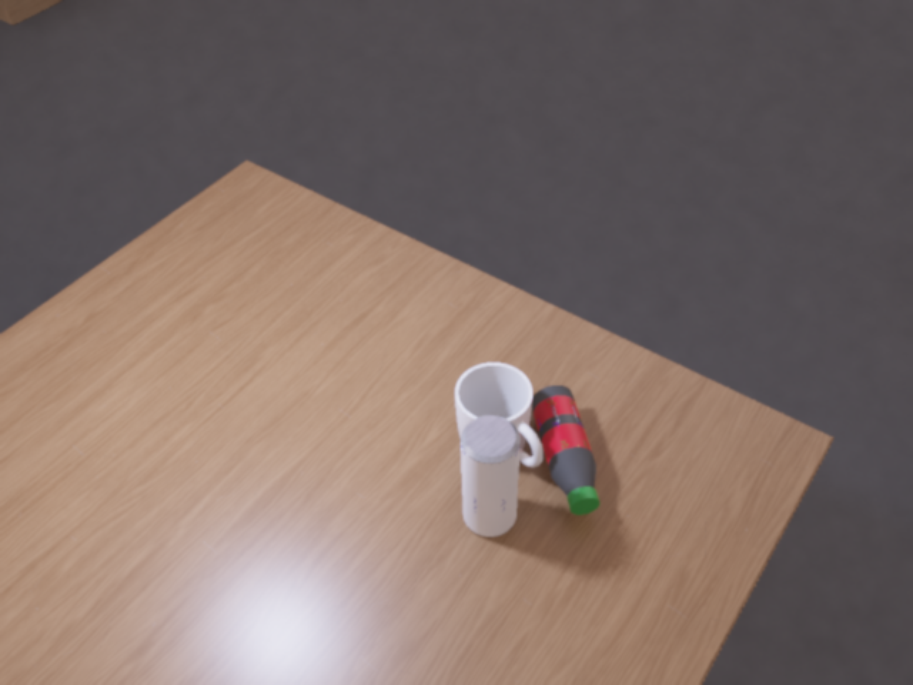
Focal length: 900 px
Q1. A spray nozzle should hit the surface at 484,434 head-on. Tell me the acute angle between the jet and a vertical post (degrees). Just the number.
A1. 0

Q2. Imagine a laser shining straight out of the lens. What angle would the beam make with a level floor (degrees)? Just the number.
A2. 48

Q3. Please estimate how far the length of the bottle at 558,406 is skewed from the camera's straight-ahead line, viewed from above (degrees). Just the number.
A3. 8

